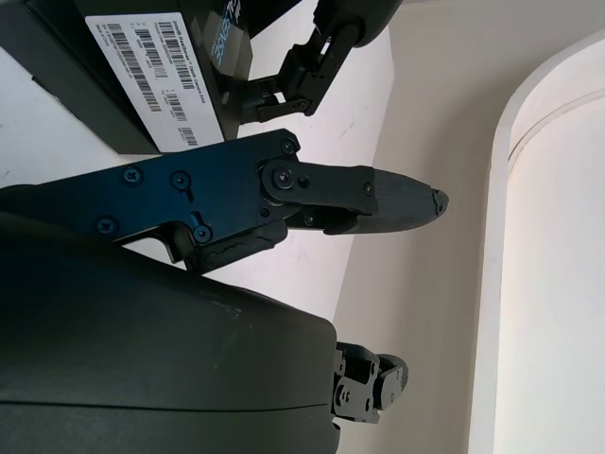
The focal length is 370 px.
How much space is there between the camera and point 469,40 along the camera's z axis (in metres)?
1.40

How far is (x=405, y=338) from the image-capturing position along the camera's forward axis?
3.389 ft

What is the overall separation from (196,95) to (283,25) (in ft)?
0.94

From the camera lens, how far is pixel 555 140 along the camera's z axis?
1.09 m

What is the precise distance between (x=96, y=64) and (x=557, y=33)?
5.129ft

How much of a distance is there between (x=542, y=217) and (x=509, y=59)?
640mm

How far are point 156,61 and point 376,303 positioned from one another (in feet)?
3.18

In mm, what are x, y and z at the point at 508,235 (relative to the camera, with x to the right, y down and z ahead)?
(544, 20, 1017)

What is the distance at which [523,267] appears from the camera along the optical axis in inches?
37.74

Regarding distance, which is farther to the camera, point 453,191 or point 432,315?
point 453,191

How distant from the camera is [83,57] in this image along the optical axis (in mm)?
163

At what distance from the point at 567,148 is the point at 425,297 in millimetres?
596

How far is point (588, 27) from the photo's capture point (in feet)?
4.03

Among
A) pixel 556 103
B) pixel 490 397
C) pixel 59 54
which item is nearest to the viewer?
pixel 59 54

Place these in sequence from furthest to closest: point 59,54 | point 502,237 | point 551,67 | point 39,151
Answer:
point 551,67 > point 502,237 > point 39,151 > point 59,54

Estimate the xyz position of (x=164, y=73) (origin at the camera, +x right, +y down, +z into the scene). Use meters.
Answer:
(-0.064, -0.068, 0.162)

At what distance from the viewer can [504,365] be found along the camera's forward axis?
0.86m

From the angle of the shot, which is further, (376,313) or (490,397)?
(376,313)

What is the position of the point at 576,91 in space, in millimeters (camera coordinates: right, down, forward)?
(760, -390, 1052)

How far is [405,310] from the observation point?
1074 millimetres

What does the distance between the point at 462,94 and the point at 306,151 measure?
1032 mm

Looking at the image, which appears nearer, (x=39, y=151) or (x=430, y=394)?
(x=39, y=151)

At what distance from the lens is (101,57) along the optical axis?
6.72 inches
